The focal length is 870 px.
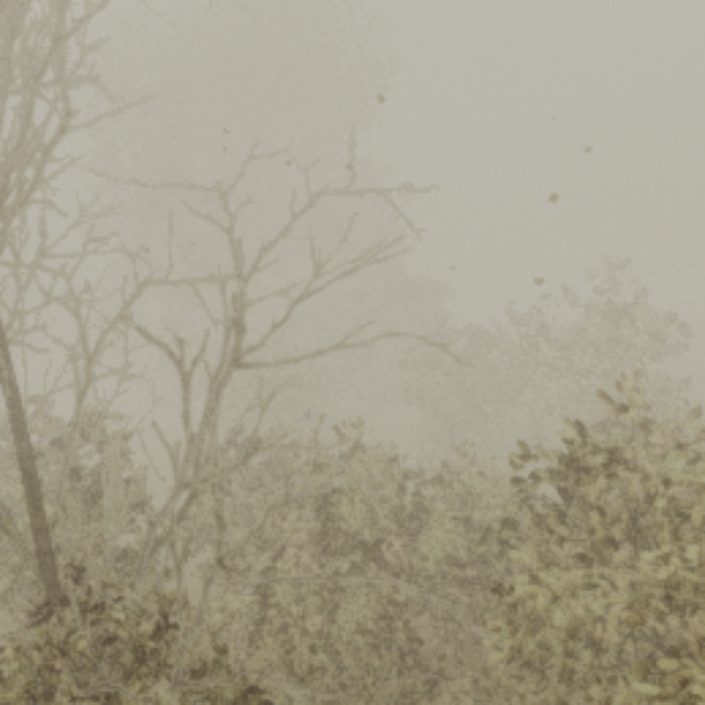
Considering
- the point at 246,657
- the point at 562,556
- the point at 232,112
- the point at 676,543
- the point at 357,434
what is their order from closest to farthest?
the point at 676,543, the point at 562,556, the point at 246,657, the point at 357,434, the point at 232,112

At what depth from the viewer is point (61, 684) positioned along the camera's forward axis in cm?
701

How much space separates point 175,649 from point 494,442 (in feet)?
53.2

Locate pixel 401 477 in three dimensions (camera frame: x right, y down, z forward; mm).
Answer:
(427, 1285, 10370)

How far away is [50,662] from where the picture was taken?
7016mm

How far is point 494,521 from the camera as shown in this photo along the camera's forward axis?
11.4 meters

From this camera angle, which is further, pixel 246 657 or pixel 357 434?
pixel 357 434

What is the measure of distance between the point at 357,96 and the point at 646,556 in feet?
100

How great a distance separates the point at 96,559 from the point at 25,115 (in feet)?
15.8

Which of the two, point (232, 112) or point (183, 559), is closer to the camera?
point (183, 559)

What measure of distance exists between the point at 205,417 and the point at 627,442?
3569mm

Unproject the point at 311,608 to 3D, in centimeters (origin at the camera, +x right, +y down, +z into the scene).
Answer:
(-52, 245, 936)

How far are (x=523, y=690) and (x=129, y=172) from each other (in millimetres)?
27299

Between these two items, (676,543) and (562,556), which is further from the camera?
(562,556)

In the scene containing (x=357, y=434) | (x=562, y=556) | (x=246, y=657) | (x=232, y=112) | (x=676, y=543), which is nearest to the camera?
(x=676, y=543)

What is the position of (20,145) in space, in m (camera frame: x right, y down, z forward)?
(-3.07, -1.90, 7.43)

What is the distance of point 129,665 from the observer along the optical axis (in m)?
7.67

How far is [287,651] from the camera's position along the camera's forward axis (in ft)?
30.5

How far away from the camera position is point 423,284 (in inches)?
1200
